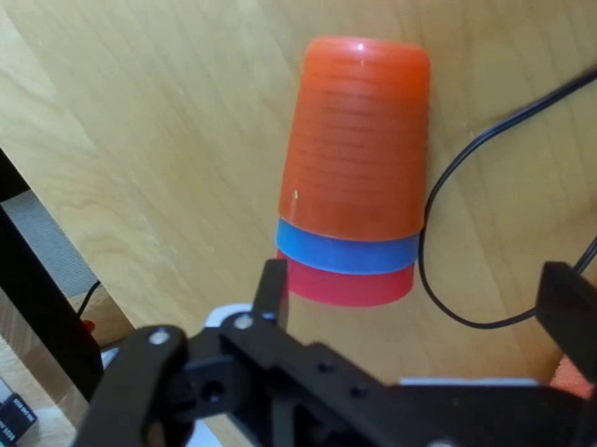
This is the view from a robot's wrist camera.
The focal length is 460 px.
Looking at the orange cup, how wide is it (cm)? Number only. Answer: 6.3
What's the depth to the orange cup (cm)? Number only. Answer: 20.3
